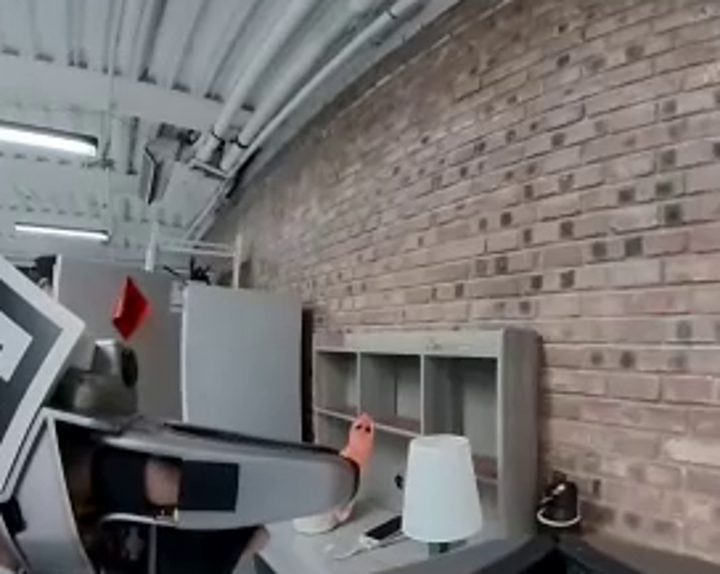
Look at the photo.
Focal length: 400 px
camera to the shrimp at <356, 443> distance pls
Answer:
0.192 metres
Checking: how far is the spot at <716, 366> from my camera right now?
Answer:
0.488 metres
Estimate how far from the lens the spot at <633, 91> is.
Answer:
0.707 metres
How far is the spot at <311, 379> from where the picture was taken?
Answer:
1.954 metres
